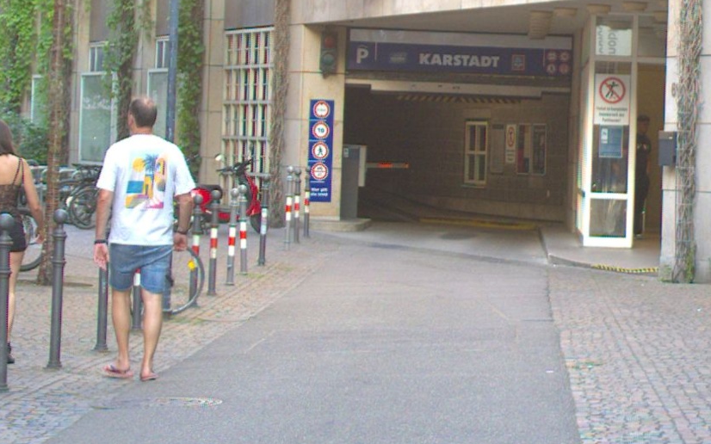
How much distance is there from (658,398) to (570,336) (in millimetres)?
5409

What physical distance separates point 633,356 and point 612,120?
22203 mm

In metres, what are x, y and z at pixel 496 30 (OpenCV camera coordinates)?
(2.23, -3.01, 46.59)

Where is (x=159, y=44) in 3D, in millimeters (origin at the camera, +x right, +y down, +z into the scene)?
(-3748, -3378, 56666)

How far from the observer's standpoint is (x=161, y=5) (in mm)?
56781

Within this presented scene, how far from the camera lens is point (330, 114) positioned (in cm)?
4650

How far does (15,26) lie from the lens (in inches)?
2810

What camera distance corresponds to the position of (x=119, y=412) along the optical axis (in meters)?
16.6

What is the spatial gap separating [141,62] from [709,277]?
26.0 m

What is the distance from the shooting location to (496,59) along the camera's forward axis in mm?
46635

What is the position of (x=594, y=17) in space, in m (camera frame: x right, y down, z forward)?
(3.39, -2.89, 41.74)

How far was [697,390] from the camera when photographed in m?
17.9

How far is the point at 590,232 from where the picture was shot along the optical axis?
4181cm

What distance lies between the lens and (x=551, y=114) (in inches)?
2010

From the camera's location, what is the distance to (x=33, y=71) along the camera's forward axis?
219 feet

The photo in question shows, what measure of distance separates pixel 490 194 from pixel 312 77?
7718mm
